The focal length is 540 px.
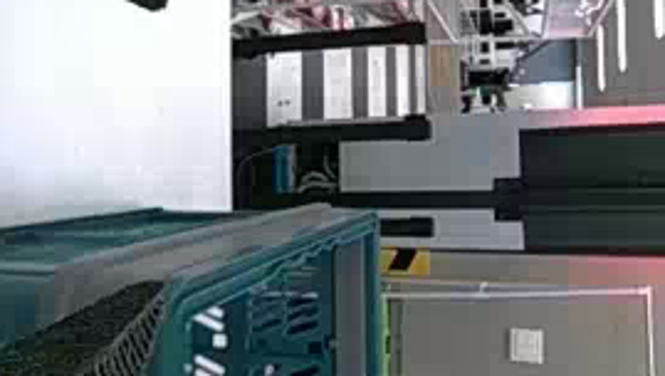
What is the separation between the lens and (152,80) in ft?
1.87

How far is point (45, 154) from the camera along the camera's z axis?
45.2cm

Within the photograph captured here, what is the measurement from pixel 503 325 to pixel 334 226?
1.95 m

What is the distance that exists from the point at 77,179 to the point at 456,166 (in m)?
1.93

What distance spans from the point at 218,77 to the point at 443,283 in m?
1.68

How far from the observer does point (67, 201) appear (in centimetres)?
47.3

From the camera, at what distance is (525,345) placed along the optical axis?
2.10m

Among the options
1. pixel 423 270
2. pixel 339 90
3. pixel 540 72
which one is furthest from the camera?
pixel 540 72

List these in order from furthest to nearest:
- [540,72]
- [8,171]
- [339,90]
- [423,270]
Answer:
[540,72], [339,90], [423,270], [8,171]

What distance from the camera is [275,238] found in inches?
12.67

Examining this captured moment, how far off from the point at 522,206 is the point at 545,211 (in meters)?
0.06

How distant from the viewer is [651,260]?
76.15 inches

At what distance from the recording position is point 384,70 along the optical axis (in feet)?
15.42

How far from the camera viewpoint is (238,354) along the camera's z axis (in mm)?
550

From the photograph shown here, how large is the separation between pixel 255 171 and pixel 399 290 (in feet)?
2.72

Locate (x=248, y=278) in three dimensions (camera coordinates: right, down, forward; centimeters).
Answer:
(-4.1, 4.4, 27.5)

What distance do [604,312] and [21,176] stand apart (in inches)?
81.88

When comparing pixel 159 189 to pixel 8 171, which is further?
pixel 159 189

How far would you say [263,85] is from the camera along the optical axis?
2.61m

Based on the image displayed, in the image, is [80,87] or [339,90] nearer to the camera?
[80,87]

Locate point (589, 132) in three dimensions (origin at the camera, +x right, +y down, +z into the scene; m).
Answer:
(0.698, -0.150, 1.387)

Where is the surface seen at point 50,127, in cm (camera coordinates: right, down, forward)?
(-22.9, -5.1, 45.6)

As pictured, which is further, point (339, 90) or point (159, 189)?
point (339, 90)
